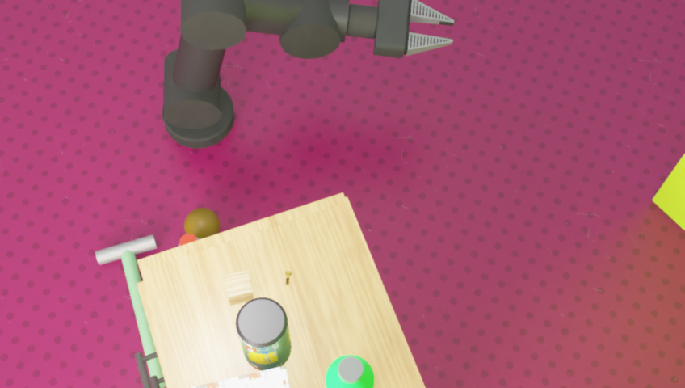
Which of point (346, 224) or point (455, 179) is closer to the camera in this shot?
point (346, 224)

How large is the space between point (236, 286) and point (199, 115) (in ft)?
1.890

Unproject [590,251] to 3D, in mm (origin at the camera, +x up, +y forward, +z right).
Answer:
(-109, 1816, 471)

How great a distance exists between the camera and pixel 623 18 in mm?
2047

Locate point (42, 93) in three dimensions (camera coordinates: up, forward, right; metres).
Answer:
(0.206, 1.958, -0.613)

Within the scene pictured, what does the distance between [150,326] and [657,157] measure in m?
1.085

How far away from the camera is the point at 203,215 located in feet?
5.811

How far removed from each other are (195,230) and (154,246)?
0.092 m

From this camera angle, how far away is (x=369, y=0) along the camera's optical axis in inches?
81.25

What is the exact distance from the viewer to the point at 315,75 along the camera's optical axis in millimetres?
1981

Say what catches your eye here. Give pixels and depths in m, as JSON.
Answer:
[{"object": "bottle", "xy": [350, 373], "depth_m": 1.151}, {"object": "can", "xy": [264, 333], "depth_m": 1.202}]

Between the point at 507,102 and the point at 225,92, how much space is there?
22.54 inches

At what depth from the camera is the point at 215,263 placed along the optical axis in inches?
54.06

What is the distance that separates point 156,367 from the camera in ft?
5.540

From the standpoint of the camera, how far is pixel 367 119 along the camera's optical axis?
6.355 feet

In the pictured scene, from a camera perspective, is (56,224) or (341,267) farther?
(56,224)

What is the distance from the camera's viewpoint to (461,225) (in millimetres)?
1837

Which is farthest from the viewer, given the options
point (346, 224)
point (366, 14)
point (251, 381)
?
point (366, 14)
